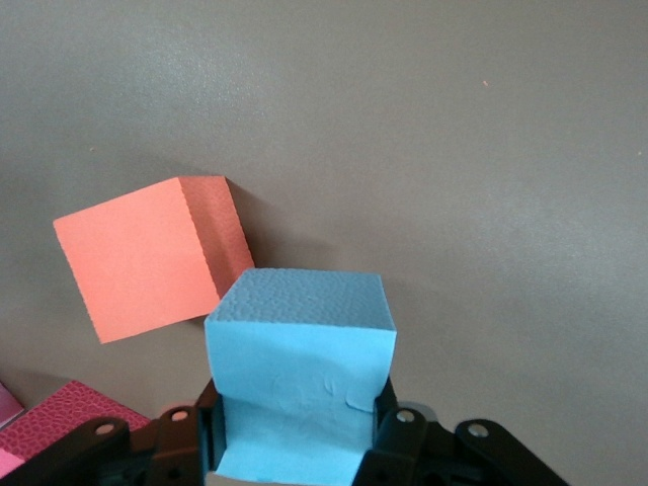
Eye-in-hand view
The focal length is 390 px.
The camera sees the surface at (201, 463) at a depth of 9.0 cm.
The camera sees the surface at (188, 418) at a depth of 11.3 cm.
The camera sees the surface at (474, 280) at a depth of 22.1 cm.
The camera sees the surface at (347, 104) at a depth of 20.9 cm.
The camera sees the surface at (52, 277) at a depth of 23.6 cm.
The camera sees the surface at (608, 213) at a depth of 21.0 cm.
